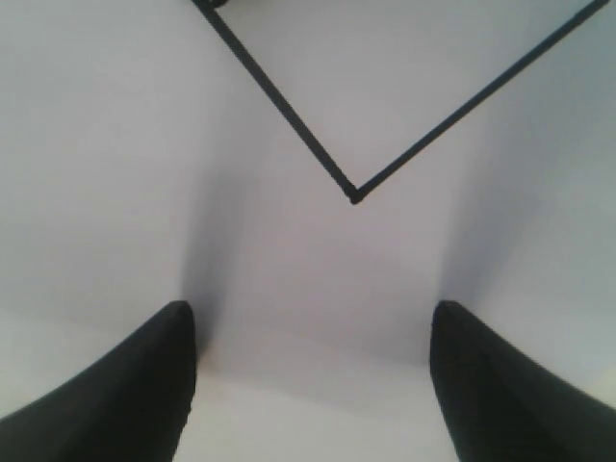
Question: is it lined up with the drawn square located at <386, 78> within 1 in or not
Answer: No

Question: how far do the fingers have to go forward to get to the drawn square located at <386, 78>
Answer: That'd be 28 mm.

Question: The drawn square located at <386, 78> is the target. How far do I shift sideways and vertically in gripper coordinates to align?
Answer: Move 19 mm right and 60 mm up.

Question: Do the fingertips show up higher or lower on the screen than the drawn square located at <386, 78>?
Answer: In the camera image, the fingertips appear lower than the drawn square located at <386, 78>.

